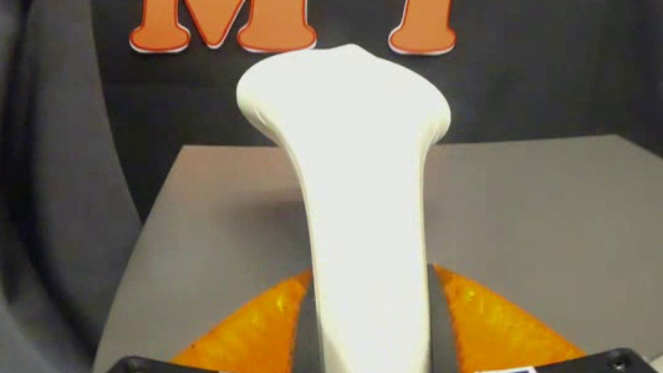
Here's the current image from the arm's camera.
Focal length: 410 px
### Depth difference? the spot at (559, 193) vs. the garment steamer at pixel (363, 243).
approximately 22.3 centimetres

### Could you tell me how far apart the garment steamer at pixel (363, 243) and the spot at (406, 257) really are?
approximately 1.4 centimetres

### Camera distance of the spot at (503, 216)?
approximately 31.3 centimetres

### Depth estimate for the spot at (500, 103), please.
approximately 96.6 centimetres

### camera to the spot at (406, 257) distance pls
approximately 12.3 centimetres

### Depth of the spot at (454, 352) from the viewer?
approximately 9.5 centimetres

### Please report the distance between the lens and the spot at (529, 348).
approximately 9.1 centimetres

### I need to know: is the spot at (381, 281) over 30 centimetres from the camera?
nope

